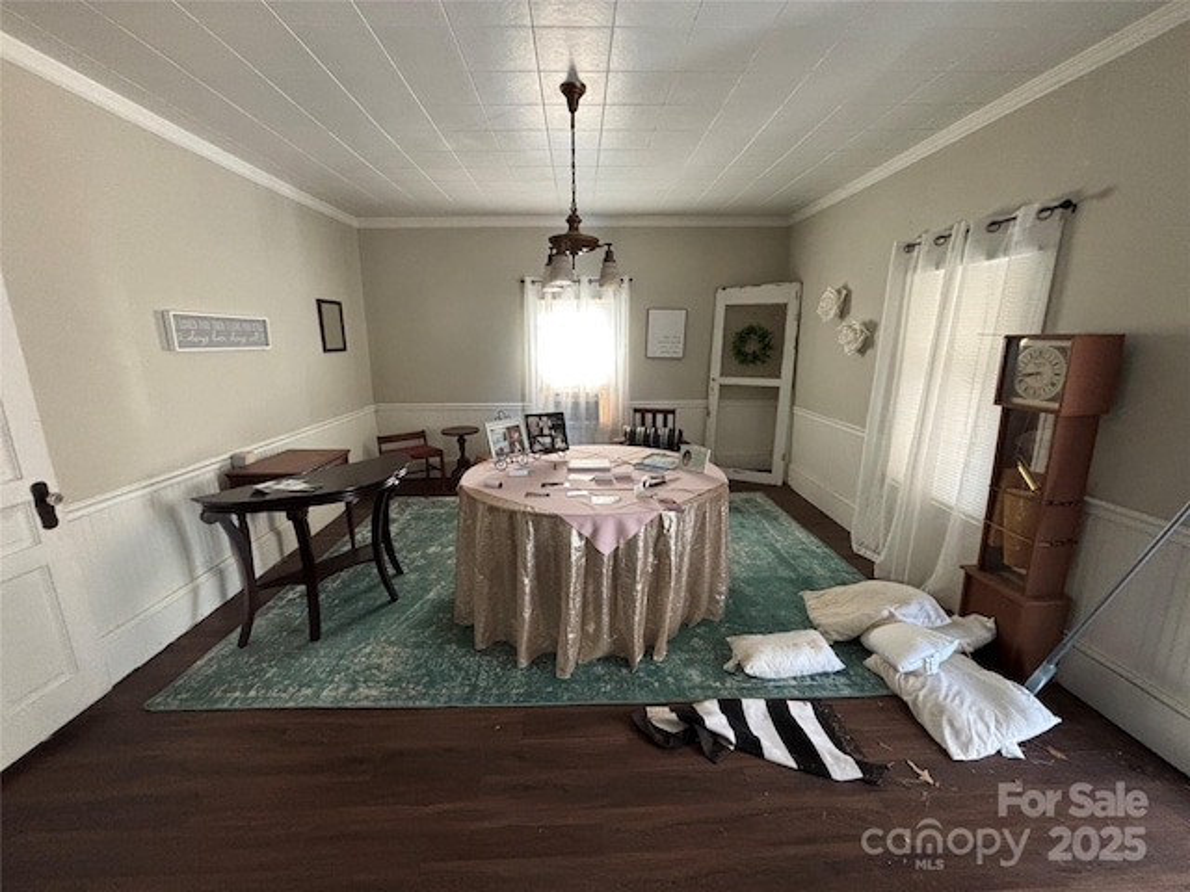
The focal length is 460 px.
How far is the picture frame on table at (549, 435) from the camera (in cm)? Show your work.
Endpoints: (526, 432), (567, 432)
Real size ≈ 25.9 cm
Apparent size = 567 - 526 = 41 px
Distance = focal length · real size / apparent size = 460 · 25.9 / 41 = 290.6 cm
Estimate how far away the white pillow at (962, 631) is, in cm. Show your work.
Endpoints: (931, 628), (996, 628)
Real size ≈ 30.3 cm
Apparent size = 996 - 931 = 65 px
Distance = focal length · real size / apparent size = 460 · 30.3 / 65 = 214.4 cm
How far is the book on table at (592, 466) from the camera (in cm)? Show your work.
Endpoints: (566, 466), (613, 465)
Real size ≈ 26.7 cm
Apparent size = √((613 - 566)² + (466 - 465)²) = 47 px
Distance = focal length · real size / apparent size = 460 · 26.7 / 47 = 261.3 cm
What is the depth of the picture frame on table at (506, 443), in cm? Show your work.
Endpoints: (502, 419), (510, 460)
Real size ≈ 24.2 cm
Apparent size = √((510 - 502)² + (460 - 419)²) = 42 px
Distance = focal length · real size / apparent size = 460 · 24.2 / 42 = 265.0 cm
